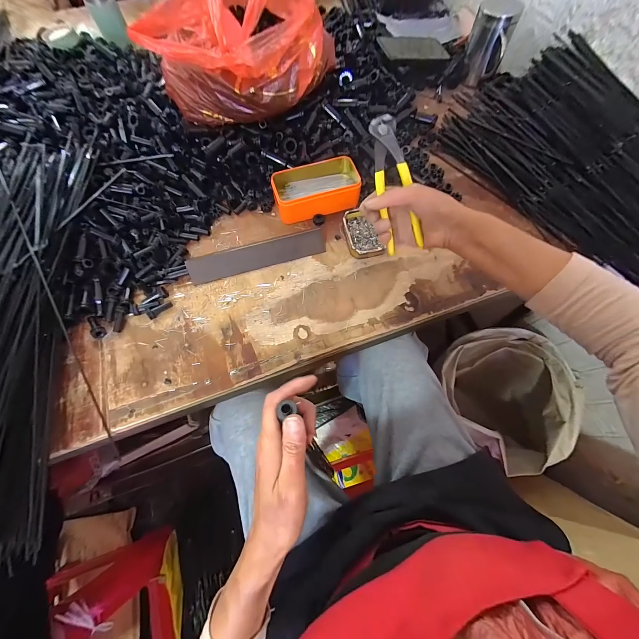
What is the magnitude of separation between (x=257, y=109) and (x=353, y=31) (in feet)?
1.150

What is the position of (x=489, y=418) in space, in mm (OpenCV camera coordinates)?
(599, 350, 1019)

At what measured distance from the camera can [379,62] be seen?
582 mm

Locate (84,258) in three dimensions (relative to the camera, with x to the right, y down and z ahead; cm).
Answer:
(-35.2, -9.1, 43.3)

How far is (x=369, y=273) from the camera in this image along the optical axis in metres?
0.461

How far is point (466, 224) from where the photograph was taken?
13.17 inches

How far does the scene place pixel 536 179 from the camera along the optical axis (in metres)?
0.477

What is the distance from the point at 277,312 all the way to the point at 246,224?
18.2 centimetres

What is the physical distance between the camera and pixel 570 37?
49.1 centimetres

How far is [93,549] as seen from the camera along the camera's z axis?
90.7 centimetres

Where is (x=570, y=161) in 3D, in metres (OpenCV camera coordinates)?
(0.404, -0.254, 0.465)

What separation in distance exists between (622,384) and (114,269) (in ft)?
2.136

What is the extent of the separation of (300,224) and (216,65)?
0.814 ft

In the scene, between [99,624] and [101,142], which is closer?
[101,142]

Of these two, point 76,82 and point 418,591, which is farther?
point 76,82

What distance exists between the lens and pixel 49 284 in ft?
1.281

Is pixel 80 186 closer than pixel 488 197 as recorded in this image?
Yes

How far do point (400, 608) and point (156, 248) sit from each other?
528mm

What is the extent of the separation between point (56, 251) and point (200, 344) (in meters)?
0.240

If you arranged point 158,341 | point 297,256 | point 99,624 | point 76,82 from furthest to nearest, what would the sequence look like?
point 99,624
point 76,82
point 297,256
point 158,341

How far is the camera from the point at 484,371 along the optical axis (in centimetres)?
101.3

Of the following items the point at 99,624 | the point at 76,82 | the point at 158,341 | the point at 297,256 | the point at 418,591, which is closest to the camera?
the point at 418,591

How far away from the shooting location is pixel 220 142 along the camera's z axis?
50.3 cm
